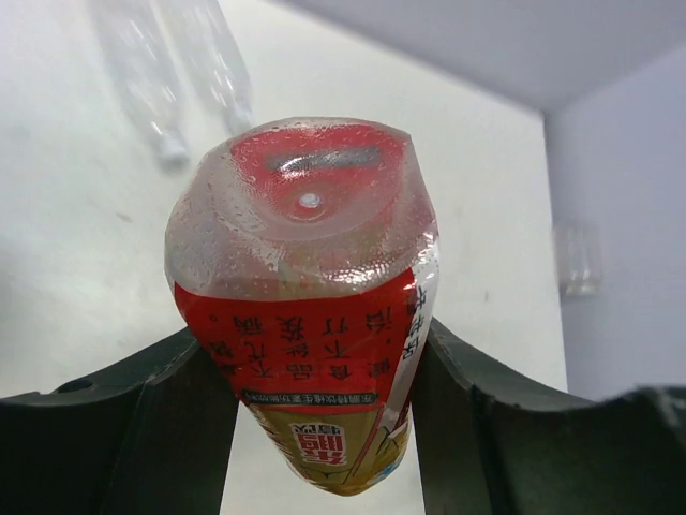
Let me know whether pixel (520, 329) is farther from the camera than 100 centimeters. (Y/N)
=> N
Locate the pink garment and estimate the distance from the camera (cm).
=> I don't see a pink garment.
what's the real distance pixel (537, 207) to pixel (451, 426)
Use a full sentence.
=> Going straight from pixel (537, 207) to pixel (451, 426) covers 78.2 centimeters.
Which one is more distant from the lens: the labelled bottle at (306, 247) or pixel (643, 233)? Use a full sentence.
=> Between pixel (643, 233) and the labelled bottle at (306, 247), the one that lies farther from the camera is pixel (643, 233).
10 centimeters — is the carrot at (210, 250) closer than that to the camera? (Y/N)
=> I don't see the carrot anywhere in the frame.
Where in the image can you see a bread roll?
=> I can't see the bread roll here.
